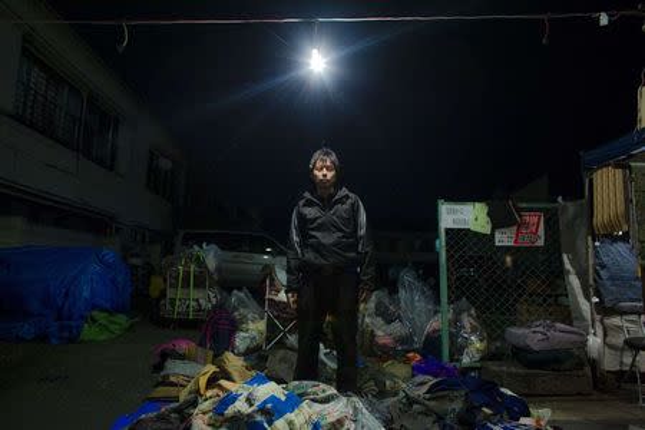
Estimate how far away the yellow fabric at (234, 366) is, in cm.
382.8
